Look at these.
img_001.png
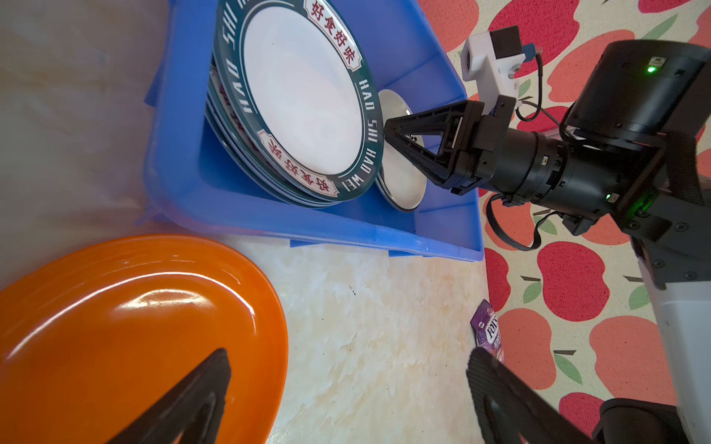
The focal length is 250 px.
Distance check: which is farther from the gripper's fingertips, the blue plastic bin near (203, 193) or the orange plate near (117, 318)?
The orange plate
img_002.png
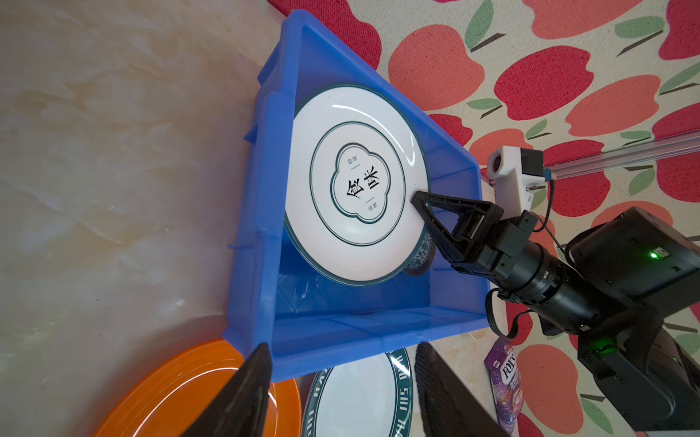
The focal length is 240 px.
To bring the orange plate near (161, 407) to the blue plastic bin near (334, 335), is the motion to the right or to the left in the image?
Right
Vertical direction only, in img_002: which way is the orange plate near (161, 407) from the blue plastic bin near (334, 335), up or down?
Down
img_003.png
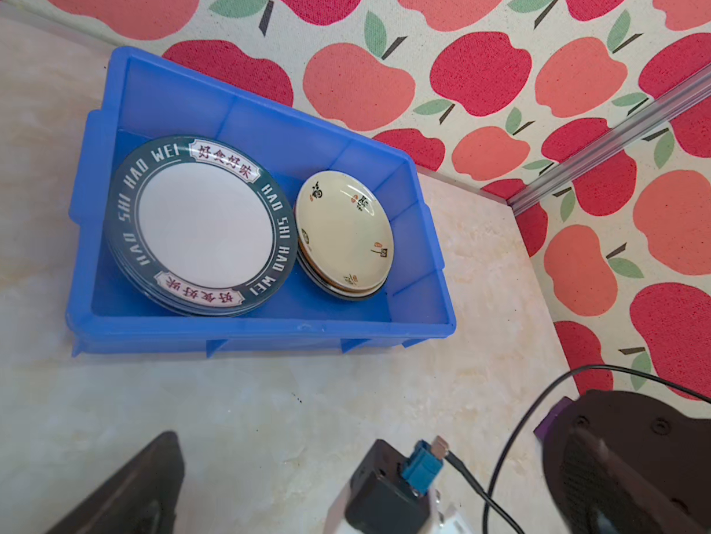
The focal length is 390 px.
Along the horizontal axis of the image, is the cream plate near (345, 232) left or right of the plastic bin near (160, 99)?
Right
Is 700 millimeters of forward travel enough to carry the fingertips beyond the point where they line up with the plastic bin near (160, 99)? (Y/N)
Y
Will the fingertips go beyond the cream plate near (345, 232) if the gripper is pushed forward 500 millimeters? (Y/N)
Y
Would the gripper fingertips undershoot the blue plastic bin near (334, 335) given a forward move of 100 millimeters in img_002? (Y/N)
N
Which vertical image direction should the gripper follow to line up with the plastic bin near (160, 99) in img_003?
Up
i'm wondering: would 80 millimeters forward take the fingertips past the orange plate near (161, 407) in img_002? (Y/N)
Y
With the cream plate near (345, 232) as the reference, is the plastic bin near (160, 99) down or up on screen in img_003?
Up
